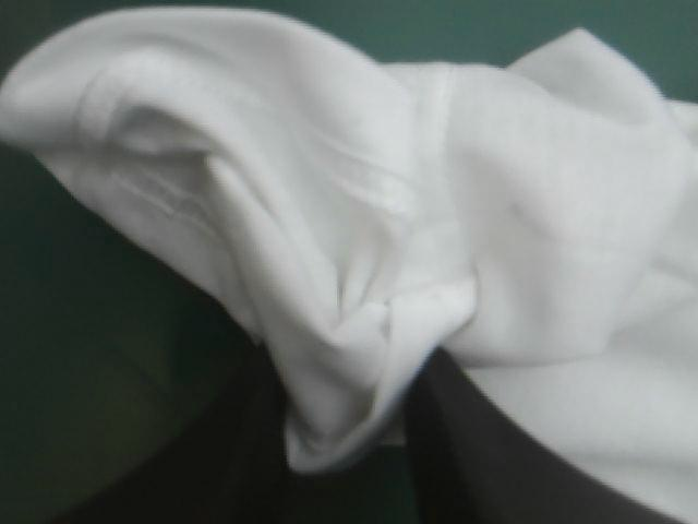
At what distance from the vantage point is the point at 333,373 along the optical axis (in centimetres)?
10.4

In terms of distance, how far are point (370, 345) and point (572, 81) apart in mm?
75

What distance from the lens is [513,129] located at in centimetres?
11.5

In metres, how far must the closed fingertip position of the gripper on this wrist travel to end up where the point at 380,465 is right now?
0.031

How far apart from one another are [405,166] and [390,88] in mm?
17

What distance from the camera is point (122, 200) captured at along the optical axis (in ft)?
0.375

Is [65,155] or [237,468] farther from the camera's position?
[65,155]

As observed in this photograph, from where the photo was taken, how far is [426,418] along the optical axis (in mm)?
94

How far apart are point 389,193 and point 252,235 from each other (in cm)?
2.8

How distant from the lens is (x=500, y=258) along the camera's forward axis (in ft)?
0.380

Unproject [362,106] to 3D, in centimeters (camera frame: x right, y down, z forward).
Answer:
(0.4, -2.6, 10.9)

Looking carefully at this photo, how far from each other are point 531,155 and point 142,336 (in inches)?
3.99

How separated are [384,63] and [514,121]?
3.4 centimetres

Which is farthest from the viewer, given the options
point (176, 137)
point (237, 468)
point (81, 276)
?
point (81, 276)

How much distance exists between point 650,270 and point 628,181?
23 mm

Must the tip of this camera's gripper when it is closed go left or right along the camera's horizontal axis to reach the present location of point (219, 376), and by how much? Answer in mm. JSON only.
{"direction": "left", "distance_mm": 33}

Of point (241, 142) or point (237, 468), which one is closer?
point (237, 468)

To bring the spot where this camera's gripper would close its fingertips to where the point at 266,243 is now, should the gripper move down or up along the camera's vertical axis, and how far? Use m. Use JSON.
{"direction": "up", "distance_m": 0.030}

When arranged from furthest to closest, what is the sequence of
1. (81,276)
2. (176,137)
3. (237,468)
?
(81,276) → (176,137) → (237,468)

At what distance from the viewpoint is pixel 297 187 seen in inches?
4.30

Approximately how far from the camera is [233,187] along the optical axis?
0.346 feet

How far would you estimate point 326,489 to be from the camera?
13.6cm

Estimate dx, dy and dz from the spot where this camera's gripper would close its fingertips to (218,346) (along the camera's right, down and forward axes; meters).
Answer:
(-0.033, -0.004, 0.015)

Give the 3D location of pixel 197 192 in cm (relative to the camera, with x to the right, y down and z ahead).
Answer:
(-3.0, -0.9, 11.0)

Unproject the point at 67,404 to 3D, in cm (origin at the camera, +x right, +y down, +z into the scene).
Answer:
(-6.9, 4.2, 13.6)

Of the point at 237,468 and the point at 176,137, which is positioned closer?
the point at 237,468

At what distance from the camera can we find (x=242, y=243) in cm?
10.6
